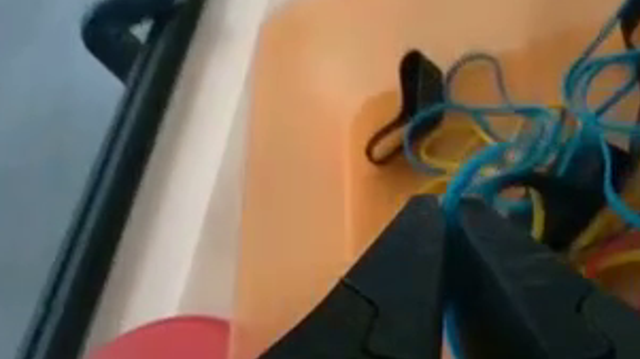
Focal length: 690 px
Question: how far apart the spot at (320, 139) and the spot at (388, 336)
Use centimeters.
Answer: The spot at (388, 336) lies at a distance from the spot at (320, 139) of about 25.8 cm.

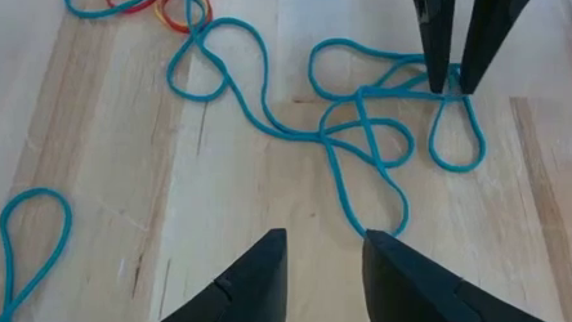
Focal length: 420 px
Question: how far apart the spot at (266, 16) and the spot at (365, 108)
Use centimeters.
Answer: The spot at (365, 108) lies at a distance from the spot at (266, 16) of about 8.4 cm.

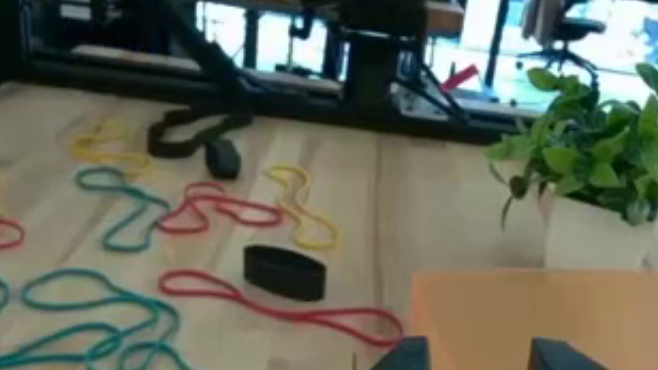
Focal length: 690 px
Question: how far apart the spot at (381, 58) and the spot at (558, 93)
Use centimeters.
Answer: The spot at (558, 93) lies at a distance from the spot at (381, 58) of about 30.0 cm.

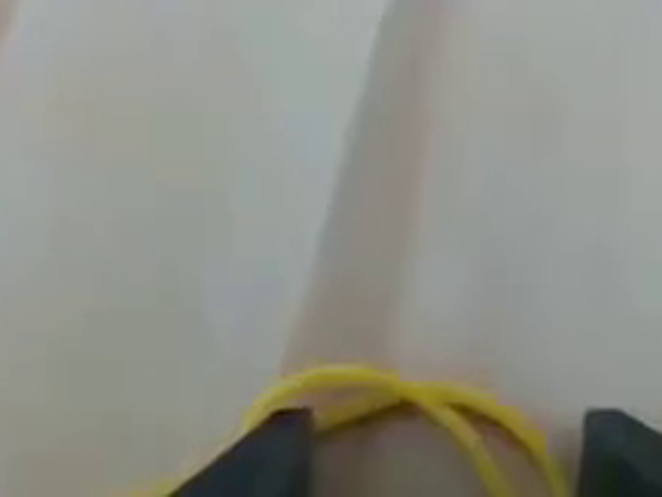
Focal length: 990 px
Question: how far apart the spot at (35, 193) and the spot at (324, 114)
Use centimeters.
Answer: The spot at (324, 114) lies at a distance from the spot at (35, 193) of about 3.4 cm.

